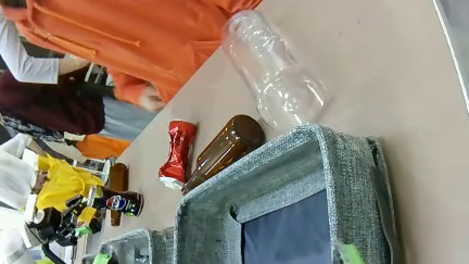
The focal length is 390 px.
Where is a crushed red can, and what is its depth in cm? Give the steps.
Pixel: (182, 132)
Endpoints: (171, 187), (183, 120)
Size in pixels = √((183 − 171)² + (187 − 120)²) = 68 px
Physical size ≈ 12.6 cm
Depth = focal length × physical size / size in pixels = 390 × 12.6 / 68 = 72.3 cm
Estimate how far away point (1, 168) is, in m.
2.295
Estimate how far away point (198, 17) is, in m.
0.789
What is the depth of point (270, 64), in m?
0.546
